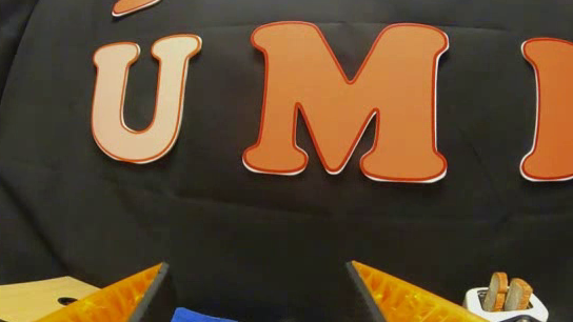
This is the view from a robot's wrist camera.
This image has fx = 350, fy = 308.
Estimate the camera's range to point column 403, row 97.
It's roughly 55.7 centimeters from the lens.

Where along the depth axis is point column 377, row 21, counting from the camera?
56.0 centimeters, roughly.

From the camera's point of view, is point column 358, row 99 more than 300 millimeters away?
Yes.

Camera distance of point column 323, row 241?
Around 59.7 centimeters.

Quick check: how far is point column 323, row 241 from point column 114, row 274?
About 48.5 centimeters apart.

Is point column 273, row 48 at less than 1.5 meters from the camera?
Yes.

